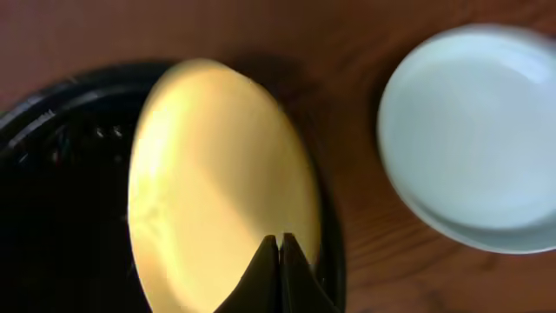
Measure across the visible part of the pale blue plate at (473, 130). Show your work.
Real size ≈ 19.9 cm
Edge pixels: (466, 26), (466, 244)
Apparent size = 244 − 26 = 218 px
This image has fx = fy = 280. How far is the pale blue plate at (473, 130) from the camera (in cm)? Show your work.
Distance from the camera = focal length × real size ÷ apparent size = 280 × 19.9 ÷ 218 = 25.6 cm
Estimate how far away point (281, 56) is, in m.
0.277
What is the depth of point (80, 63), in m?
0.289
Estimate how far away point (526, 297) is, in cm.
22.2
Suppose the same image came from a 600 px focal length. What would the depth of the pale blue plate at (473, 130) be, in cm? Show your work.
Distance from the camera = focal length × real size ÷ apparent size = 600 × 19.9 ÷ 218 = 54.8 cm
